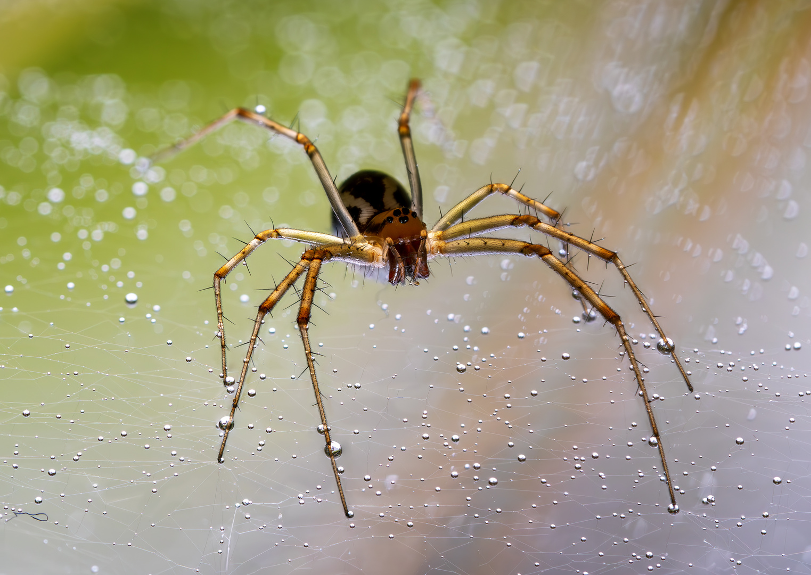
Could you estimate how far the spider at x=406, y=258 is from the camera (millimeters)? 23mm
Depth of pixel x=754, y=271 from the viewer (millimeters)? 27mm
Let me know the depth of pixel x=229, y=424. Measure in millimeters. 21mm
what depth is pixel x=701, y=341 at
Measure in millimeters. 24mm
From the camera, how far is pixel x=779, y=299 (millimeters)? 26mm
